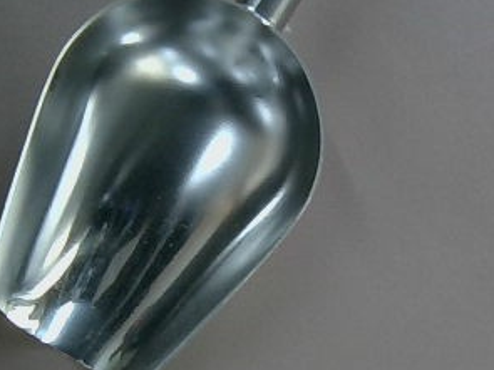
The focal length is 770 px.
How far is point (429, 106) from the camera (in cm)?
31.5
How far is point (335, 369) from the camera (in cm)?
31.6
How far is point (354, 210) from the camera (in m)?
0.315
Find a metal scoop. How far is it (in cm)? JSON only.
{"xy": [166, 169], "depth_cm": 27.5}
